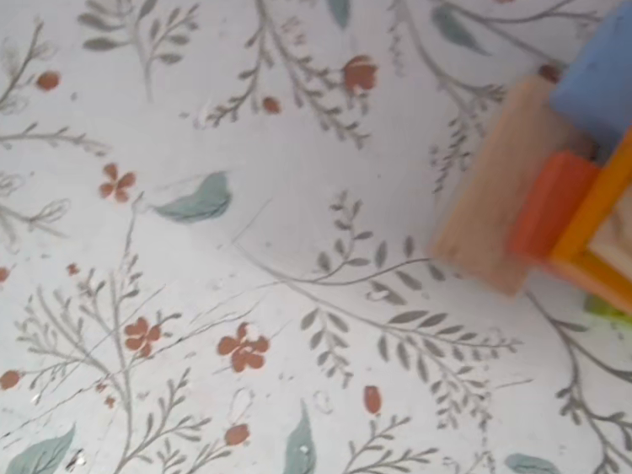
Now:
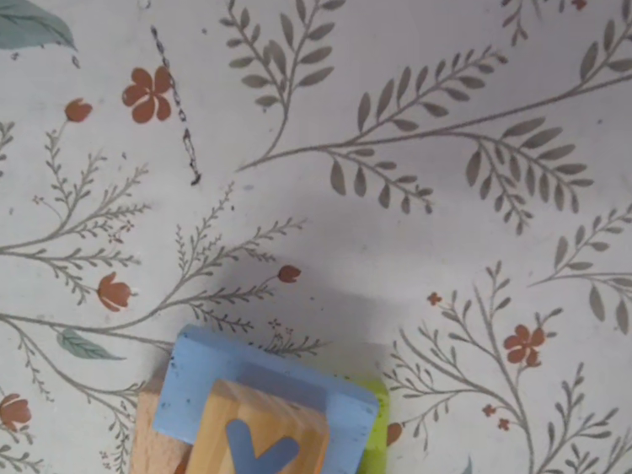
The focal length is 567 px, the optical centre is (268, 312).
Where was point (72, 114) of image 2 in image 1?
out of view
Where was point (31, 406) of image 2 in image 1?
[379, 75]
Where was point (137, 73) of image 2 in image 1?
out of view
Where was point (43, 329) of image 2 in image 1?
out of view
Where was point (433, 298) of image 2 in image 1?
out of view
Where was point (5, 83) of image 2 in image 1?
out of view
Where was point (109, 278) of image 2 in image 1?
out of view
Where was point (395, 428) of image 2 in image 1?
out of view
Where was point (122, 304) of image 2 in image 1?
out of view
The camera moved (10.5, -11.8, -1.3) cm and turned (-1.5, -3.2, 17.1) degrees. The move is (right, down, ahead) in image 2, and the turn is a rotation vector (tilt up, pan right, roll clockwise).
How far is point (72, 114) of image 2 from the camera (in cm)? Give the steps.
In image 1: out of view, so can't triangulate
Depth by eye ~ 18.1 cm
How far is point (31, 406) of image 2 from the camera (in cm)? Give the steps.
In image 1: (379, 75)
Lens distortion: small, but non-square pixels can throw off triangulation
Depth by eye ~ 19.6 cm
